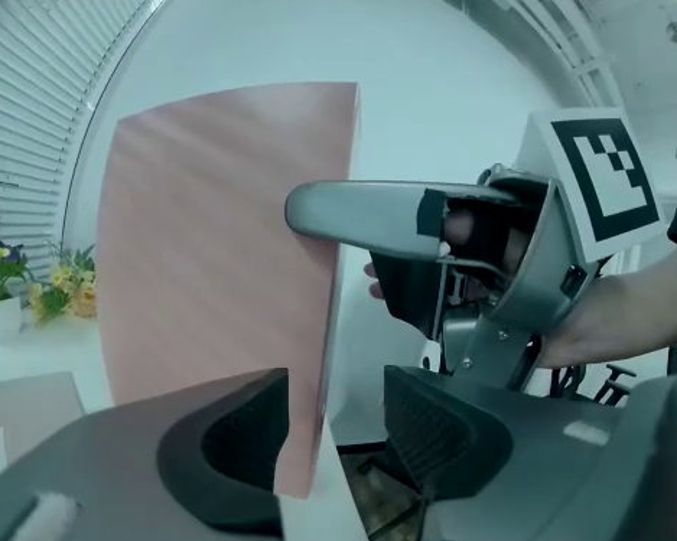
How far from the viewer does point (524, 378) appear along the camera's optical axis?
0.335 ft

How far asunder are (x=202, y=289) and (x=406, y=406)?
0.123m

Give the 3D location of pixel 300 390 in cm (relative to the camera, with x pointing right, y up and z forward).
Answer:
(-2.1, -6.8, 11.5)

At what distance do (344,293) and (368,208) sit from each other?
2.295 ft

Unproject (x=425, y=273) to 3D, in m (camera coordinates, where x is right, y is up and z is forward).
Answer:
(0.063, -0.002, 0.152)

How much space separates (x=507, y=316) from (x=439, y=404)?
6.9cm

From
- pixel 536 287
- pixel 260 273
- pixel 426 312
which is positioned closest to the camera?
pixel 536 287

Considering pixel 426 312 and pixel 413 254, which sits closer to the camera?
pixel 413 254

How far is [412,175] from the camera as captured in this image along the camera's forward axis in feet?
2.533

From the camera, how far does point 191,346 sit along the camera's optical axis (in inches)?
4.82

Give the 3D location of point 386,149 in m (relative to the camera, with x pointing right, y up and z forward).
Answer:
(0.176, 0.452, 0.730)

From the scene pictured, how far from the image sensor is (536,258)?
0.073 m

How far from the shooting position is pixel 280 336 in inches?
4.55

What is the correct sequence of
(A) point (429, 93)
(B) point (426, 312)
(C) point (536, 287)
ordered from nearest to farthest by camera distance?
(C) point (536, 287) → (B) point (426, 312) → (A) point (429, 93)

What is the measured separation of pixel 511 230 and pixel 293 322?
124mm

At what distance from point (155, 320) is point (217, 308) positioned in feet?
0.189

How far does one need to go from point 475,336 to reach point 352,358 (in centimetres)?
80.2

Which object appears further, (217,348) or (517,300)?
(217,348)

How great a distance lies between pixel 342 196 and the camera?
0.336ft

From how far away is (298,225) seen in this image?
114 mm

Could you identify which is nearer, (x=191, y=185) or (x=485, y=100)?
(x=191, y=185)

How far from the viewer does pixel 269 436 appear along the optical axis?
0.212 ft

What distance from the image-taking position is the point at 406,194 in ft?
0.305
